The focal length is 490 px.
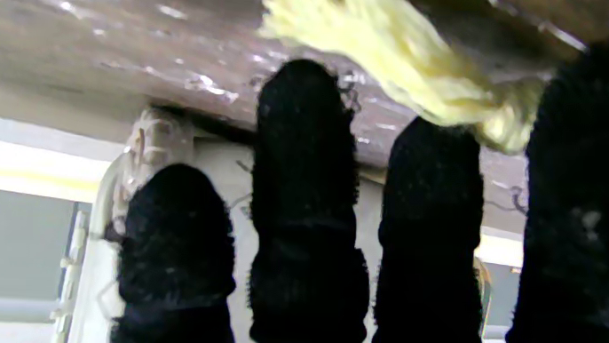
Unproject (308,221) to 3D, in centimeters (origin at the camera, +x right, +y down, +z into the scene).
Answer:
(0.1, 1.1, 10.1)

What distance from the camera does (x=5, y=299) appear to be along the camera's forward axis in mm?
458

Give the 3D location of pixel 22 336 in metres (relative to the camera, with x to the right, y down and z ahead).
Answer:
(-0.252, 0.150, 0.459)

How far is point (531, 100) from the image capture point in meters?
0.096

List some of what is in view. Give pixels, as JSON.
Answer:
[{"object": "cord", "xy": [384, 54]}]

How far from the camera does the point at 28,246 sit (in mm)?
471

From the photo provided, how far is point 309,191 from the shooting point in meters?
0.102

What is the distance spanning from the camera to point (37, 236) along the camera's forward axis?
1.554ft

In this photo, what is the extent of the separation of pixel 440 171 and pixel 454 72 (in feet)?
0.078

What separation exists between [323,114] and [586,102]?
1.97 inches

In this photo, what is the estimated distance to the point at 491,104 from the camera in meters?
0.093

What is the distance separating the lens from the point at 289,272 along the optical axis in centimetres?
10.1

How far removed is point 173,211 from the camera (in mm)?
97
